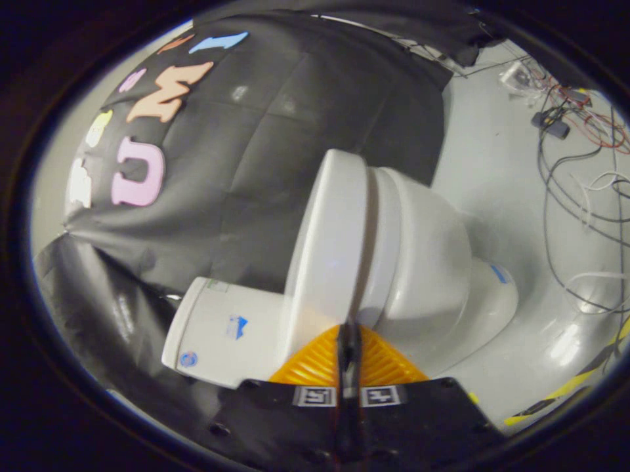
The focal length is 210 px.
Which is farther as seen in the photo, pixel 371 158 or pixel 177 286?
pixel 177 286

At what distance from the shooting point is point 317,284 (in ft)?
0.43

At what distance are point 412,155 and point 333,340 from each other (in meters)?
0.76

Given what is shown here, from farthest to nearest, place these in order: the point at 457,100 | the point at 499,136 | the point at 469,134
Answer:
the point at 457,100 > the point at 469,134 > the point at 499,136

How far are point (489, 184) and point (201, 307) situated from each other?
2.800 ft

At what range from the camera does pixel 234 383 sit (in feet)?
1.04

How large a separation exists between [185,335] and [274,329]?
0.755ft

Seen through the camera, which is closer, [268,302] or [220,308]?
[220,308]

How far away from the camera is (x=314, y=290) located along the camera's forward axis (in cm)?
13.2

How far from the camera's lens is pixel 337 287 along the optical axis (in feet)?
0.43

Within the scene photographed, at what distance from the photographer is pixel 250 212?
0.72 metres

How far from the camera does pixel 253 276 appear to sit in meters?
0.81

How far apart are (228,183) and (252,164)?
11.1 centimetres

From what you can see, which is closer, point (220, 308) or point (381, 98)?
point (220, 308)

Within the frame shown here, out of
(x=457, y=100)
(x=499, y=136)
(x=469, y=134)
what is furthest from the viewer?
(x=457, y=100)

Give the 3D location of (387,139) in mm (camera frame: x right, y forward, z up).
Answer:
(233, 639, 386)

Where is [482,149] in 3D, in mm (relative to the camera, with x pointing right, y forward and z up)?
(506, 470, 330)

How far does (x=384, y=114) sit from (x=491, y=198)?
1.562 ft

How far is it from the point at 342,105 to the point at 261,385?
0.78m

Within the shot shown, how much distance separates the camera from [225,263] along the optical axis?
78.3 cm

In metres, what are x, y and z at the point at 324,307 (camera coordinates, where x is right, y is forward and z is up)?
(0.005, 0.131, -0.053)

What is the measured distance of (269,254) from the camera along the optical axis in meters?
0.78

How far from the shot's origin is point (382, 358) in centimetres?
9.1
